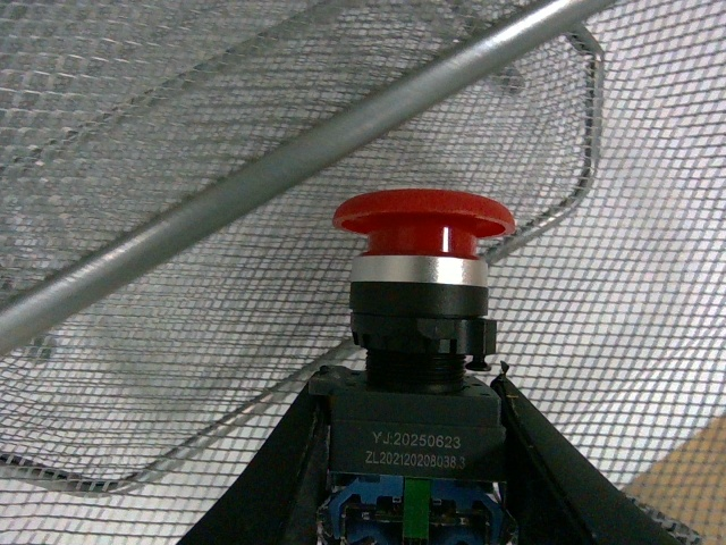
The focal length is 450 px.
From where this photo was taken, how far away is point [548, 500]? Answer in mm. 70 millimeters
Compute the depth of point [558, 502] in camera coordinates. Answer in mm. 67 millimeters
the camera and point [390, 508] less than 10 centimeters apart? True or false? true
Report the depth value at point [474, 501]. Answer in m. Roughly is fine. 0.08 meters
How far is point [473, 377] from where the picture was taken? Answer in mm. 94 millimeters
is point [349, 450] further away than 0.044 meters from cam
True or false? true
